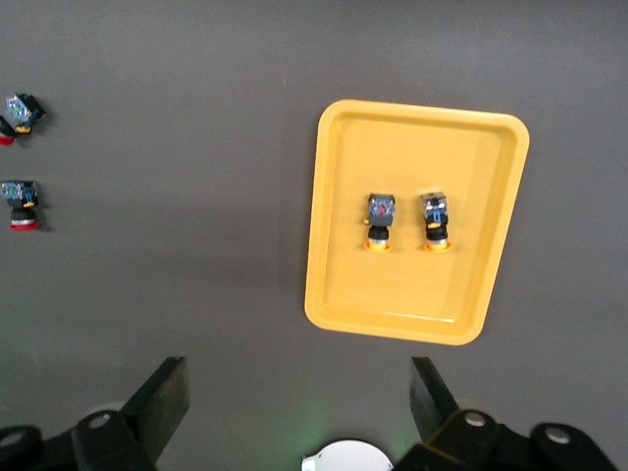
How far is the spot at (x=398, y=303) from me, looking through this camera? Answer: Approx. 59.2 centimeters
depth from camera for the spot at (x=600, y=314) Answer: Approx. 56.2 centimeters
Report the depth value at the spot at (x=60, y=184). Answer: Approx. 59.0 centimeters
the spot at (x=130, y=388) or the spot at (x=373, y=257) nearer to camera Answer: The spot at (x=373, y=257)
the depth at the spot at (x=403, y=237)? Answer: Approx. 55.6 centimeters
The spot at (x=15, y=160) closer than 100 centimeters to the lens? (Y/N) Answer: Y
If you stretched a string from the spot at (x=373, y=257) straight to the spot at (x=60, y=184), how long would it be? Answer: Approx. 50.1 centimeters
